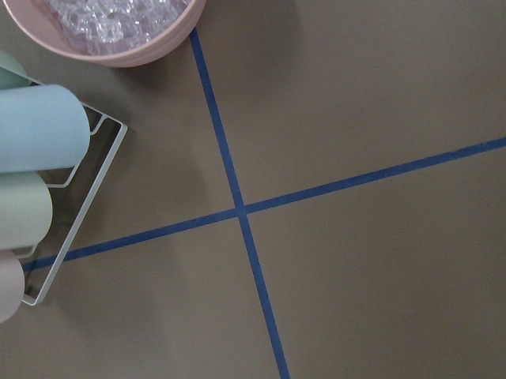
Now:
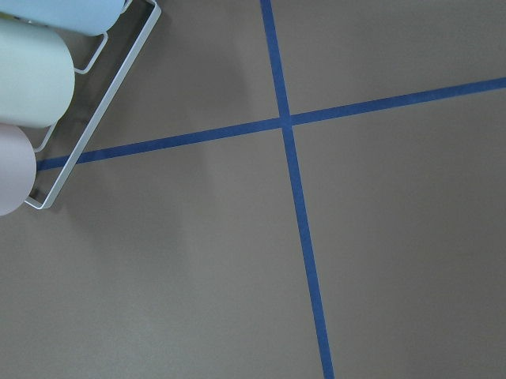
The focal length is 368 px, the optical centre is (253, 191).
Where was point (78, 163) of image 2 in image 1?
[64, 261]
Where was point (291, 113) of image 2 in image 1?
[245, 203]
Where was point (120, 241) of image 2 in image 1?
[105, 327]
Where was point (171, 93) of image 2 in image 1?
[140, 195]
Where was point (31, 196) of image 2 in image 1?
[25, 293]
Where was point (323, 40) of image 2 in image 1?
[266, 140]
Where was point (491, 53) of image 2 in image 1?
[411, 138]
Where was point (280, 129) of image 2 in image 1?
[236, 218]
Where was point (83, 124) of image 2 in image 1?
[67, 227]
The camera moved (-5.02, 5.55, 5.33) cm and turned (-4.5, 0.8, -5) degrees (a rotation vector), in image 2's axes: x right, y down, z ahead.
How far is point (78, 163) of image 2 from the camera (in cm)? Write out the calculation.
In image 1: (64, 261)
Lens distortion: small
Without the rotation = (64, 261) rotated by (4.5, -0.8, 5) degrees = (55, 215)
Disparity in y = 215 - 163 = 52 px
Pixels from centre = 215 - 191 = 24 px
Depth = (focal length * move down - pixels from centre * move ahead) / disparity = (368 * 5.55 - 24 * 5.33) / 52 = (2042.4 - 127.92) / 52 = 1914.48 / 52 = 36.8 cm
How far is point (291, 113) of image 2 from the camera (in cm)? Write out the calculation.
In image 1: (245, 203)
Lens distortion: small
Without the rotation = (245, 203) rotated by (4.5, -0.8, 5) degrees = (240, 173)
Disparity in y = 173 - 113 = 60 px
Pixels from centre = 173 - 191 = -18 px
Depth = (focal length * move down - pixels from centre * move ahead) / disparity = (368 * 5.55 - (-18) * 5.33) / 60 = (2042.4 - (-95.94)) / 60 = 2138.34 / 60 = 35.6 cm
